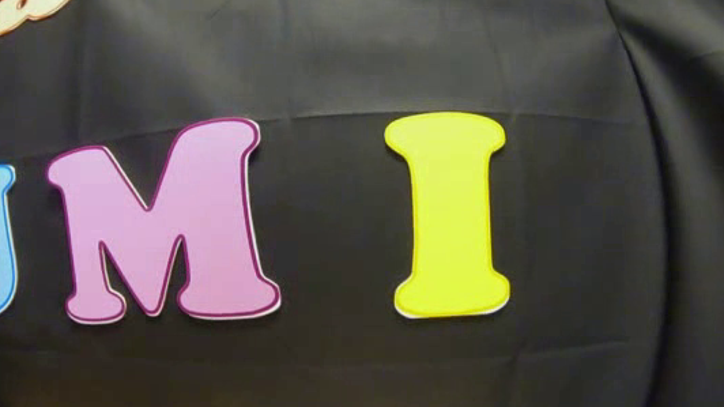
the spot at (x=457, y=94) distance to camera = 0.60 metres
the spot at (x=203, y=223) → the spot at (x=78, y=270) length = 0.24 metres
range to the spot at (x=364, y=370) = 0.58 metres
viewer distance to the spot at (x=203, y=223) = 0.57 metres
3D dist the spot at (x=364, y=370) to the spot at (x=456, y=342) = 0.14 metres
the spot at (x=456, y=342) observed depth = 0.58 metres
the spot at (x=78, y=26)–the spot at (x=70, y=290) distance = 0.54 metres
viewer distance to the spot at (x=70, y=290) = 0.57 metres
